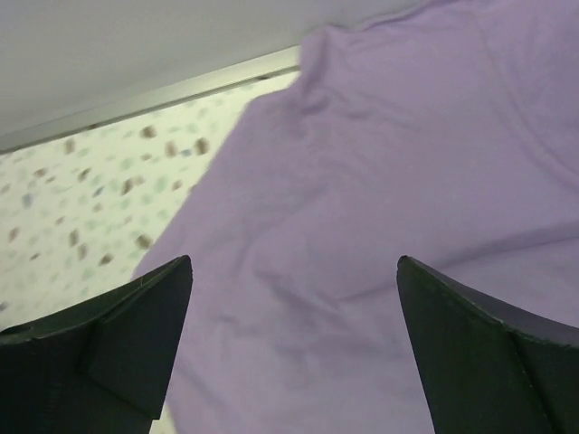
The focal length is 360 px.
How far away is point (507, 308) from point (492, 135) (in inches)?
9.66

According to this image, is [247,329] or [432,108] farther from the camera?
[247,329]

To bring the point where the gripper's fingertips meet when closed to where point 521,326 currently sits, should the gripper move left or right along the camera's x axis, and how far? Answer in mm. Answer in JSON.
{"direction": "right", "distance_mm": 50}

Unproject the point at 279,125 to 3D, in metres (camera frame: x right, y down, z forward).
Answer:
(-0.018, -0.097, 0.356)

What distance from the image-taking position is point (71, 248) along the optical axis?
44.7 cm

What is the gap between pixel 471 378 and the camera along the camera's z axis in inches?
3.43

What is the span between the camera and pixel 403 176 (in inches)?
12.33

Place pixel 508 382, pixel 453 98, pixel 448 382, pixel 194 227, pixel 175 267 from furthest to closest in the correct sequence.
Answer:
pixel 194 227
pixel 453 98
pixel 175 267
pixel 448 382
pixel 508 382

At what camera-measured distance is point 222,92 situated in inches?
14.99

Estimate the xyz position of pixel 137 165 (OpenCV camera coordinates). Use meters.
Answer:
(-0.186, -0.068, 0.415)

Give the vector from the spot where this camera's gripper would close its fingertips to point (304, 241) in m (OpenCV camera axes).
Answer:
(0.009, 0.001, 0.193)

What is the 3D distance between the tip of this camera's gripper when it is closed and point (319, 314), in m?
0.199

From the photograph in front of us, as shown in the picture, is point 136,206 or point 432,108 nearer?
point 432,108

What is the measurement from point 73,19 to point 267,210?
0.774ft

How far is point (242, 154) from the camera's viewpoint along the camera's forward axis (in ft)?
1.211

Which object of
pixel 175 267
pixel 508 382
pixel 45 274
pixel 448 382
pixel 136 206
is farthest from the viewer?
pixel 45 274

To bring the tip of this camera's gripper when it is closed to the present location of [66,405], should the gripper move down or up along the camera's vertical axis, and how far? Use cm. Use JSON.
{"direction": "down", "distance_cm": 1.8}

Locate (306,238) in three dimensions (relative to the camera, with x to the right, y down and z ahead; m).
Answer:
(0.009, 0.015, 0.342)

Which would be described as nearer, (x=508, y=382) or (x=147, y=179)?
(x=508, y=382)

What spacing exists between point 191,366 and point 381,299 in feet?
0.709

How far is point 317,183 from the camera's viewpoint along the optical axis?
1.117ft

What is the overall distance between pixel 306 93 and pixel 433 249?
18.9 centimetres

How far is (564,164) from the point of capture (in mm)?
272

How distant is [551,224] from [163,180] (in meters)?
0.375

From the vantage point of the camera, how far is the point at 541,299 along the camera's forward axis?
10.81 inches

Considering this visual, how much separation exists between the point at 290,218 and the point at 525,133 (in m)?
0.211

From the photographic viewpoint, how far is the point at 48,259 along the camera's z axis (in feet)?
1.512
